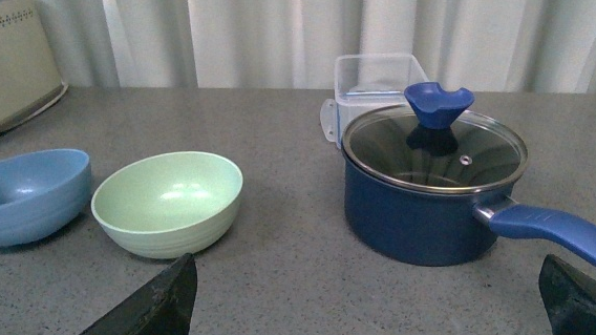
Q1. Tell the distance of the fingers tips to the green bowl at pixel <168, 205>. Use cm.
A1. 37.5

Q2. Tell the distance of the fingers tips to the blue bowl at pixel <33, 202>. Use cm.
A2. 35.5

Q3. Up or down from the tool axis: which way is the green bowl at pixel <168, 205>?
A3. down

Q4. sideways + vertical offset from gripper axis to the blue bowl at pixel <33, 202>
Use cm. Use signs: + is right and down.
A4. -25.5, 12.7

